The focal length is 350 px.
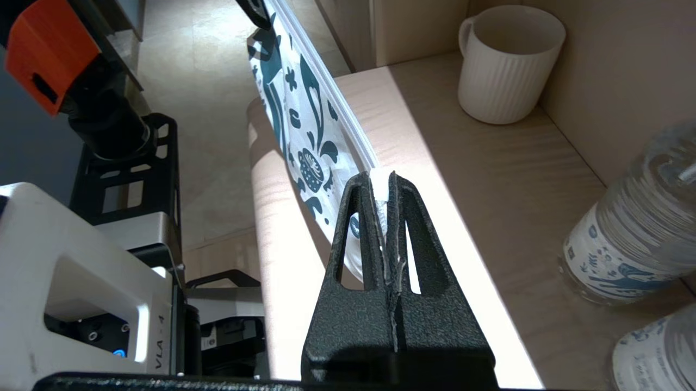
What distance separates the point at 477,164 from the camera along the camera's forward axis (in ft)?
1.250

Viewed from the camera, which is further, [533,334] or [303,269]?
[303,269]

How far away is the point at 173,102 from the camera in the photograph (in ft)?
5.641

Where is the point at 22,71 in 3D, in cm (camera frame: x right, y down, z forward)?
(-38.8, -14.6, 41.1)

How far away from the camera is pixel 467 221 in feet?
1.126

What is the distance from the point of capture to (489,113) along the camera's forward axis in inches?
15.63

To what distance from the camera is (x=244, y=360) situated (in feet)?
2.659

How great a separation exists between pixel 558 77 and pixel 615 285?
234 millimetres

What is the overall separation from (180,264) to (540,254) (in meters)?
0.454

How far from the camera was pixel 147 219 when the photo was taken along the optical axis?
0.492m

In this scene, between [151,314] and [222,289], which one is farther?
[222,289]

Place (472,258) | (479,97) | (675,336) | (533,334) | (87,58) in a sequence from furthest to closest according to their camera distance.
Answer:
(87,58)
(479,97)
(472,258)
(533,334)
(675,336)

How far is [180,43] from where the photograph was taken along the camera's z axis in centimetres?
201.5

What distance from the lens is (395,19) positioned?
0.437m

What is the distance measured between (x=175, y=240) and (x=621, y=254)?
513mm

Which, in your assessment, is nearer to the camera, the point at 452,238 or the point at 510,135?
the point at 452,238

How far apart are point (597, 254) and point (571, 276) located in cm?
4.3

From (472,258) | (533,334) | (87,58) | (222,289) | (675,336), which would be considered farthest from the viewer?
(222,289)

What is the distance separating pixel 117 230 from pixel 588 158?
59.2 cm

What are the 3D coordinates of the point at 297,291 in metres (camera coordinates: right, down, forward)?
(-0.048, 0.089, 0.321)

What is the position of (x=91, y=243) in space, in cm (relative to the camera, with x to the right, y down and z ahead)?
(-23.6, 4.4, 31.6)

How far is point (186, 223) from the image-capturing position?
1306 millimetres

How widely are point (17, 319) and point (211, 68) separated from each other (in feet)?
6.041
